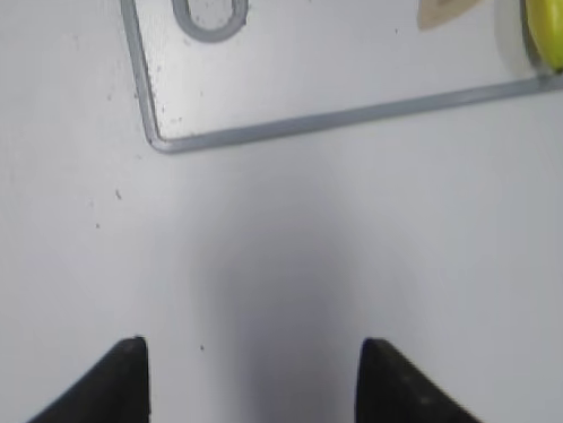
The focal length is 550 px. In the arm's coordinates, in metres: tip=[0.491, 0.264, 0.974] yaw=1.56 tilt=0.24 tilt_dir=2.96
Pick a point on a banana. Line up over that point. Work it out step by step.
Banana: pixel (561, 6)
Going straight down, the gripper lands at: (233, 248)
Offset right in the picture ≈ 0.158 m
Offset up in the picture ≈ 0.127 m
Picture right, in the arm's axes = (cos(yaw), sin(yaw)) = (cos(1.56), sin(1.56)) = (0.011, 1.000)
Picture up, in the arm's axes = (-sin(yaw), cos(yaw)) = (-1.000, 0.011)
Move = offset right × picture right + offset up × picture up = 0.158 × (0.011, 1.000) + 0.127 × (-1.000, 0.011) = (-0.125, 0.159) m
New position = tip + move = (0.491, 0.264) + (-0.125, 0.159) = (0.366, 0.423) m
Distance to move = √((-0.125)² + 0.159²) = 0.202 m
Lined up to begin with (within 0.02 m)? 0.202 ≥ 0.02, so no
